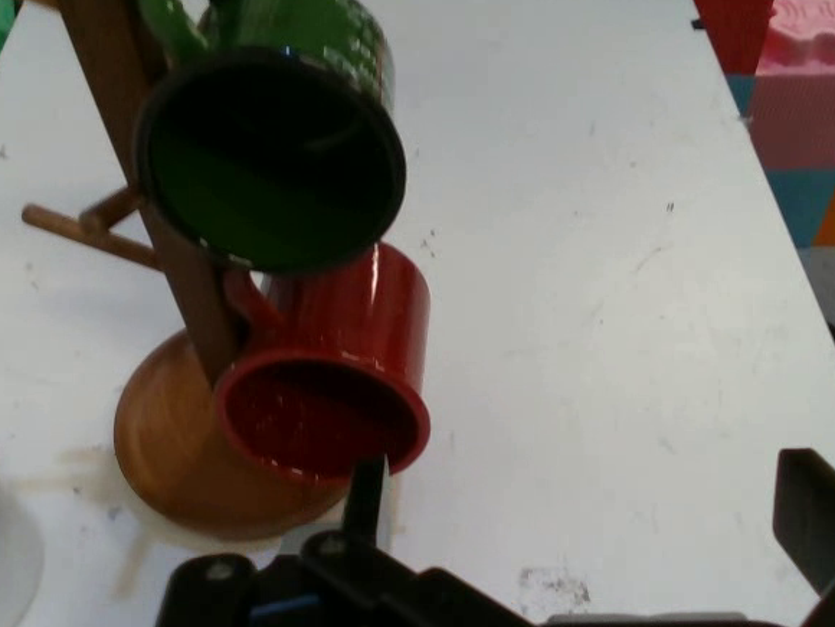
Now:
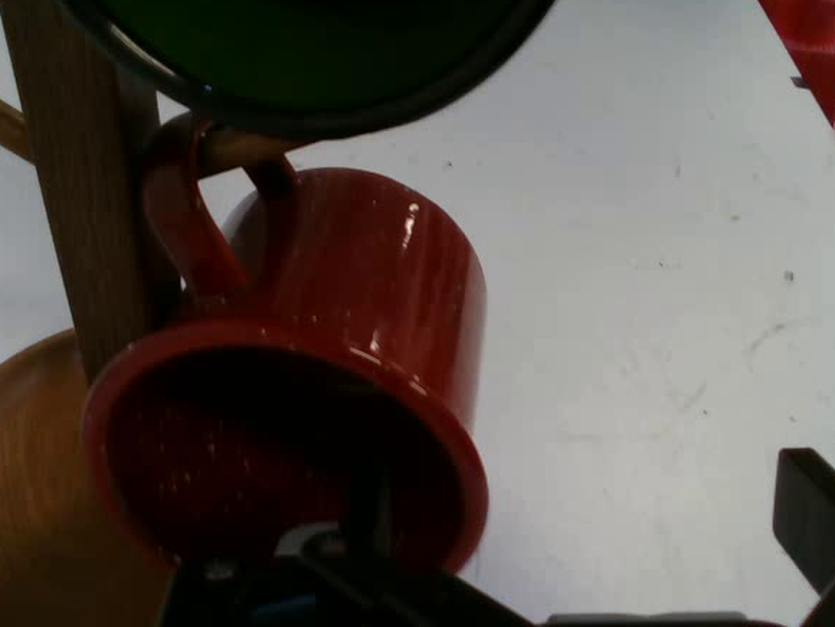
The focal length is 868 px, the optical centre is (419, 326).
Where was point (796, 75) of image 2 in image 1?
[695, 17]
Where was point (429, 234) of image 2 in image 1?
[384, 266]
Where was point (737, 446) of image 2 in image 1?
[622, 343]
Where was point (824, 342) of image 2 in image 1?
[690, 257]
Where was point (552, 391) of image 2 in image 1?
[497, 323]
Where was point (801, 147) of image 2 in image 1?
[691, 89]
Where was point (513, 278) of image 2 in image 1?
[469, 242]
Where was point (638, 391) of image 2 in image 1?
[556, 314]
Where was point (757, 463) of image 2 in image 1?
[634, 354]
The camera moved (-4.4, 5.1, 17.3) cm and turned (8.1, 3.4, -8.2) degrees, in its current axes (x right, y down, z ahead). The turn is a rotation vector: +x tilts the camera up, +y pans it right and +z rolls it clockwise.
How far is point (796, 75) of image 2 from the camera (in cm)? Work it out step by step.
In image 1: (695, 17)
Lens distortion: small
With the camera's turn undone = (695, 17) rotated by (-8.1, -3.4, 8.2) degrees = (661, 189)
Parallax in x = 661 − 796 = -135 px
Pixels from centre = 661 − 419 = 242 px
Depth = (focal length × move right − pixels from centre × move ahead) ÷ parallax = (868 × (-4.4) − 242 × 17.3) ÷ (-135) = (-3819.2 − 4186.6) ÷ (-135) = -8005.8 ÷ (-135) = 59.3 cm
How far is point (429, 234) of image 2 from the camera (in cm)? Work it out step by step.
In image 1: (384, 266)
Lens distortion: small
With the camera's turn undone = (384, 266) rotated by (-8.1, -3.4, 8.2) degrees = (332, 380)
Parallax in y = 380 − 234 = 146 px
Pixels from centre = 380 − 326 = 54 px
Depth = (focal length × move down − pixels from centre × move ahead) ÷ parallax = (868 × 5.1 − 54 × 17.3) ÷ 146 = (4426.8 − 934.2) ÷ 146 = 3492.6 ÷ 146 = 23.9 cm
